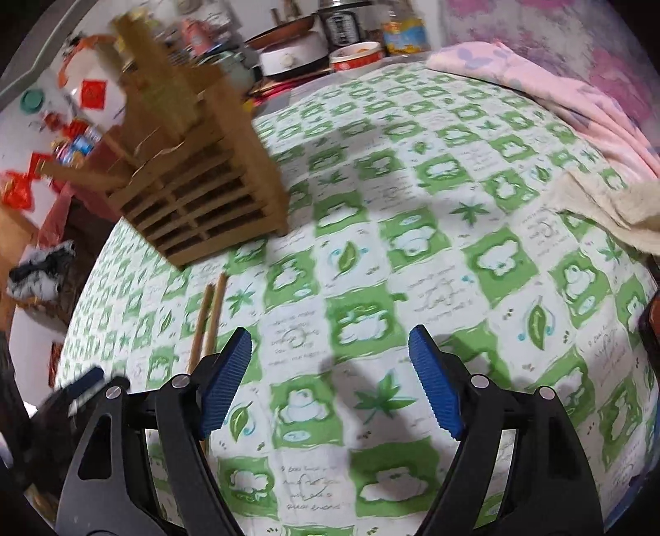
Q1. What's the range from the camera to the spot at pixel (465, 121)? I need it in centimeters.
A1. ~22.4cm

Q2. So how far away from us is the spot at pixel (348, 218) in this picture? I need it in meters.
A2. ~0.195m

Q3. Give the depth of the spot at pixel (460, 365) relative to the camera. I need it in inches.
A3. ~3.2in

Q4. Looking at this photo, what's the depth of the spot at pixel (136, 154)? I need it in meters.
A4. ~0.138m

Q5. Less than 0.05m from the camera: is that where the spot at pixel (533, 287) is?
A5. no

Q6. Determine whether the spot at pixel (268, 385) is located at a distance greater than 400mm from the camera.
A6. no

